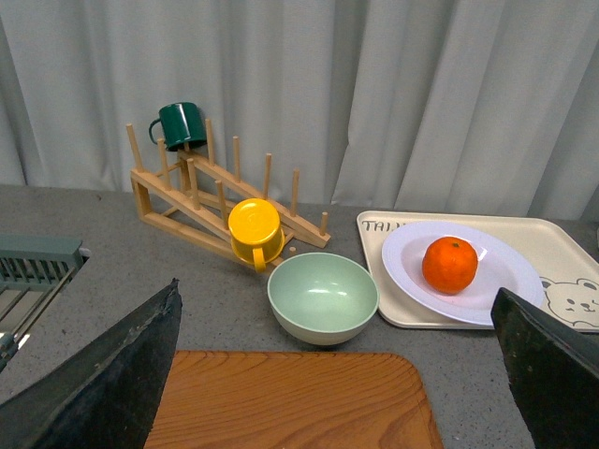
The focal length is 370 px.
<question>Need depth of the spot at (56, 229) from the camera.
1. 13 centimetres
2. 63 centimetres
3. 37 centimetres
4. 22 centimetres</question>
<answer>2</answer>
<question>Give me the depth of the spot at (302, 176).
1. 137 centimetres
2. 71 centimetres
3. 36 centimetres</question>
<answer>2</answer>
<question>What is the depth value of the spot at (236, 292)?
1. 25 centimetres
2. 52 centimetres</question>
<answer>2</answer>
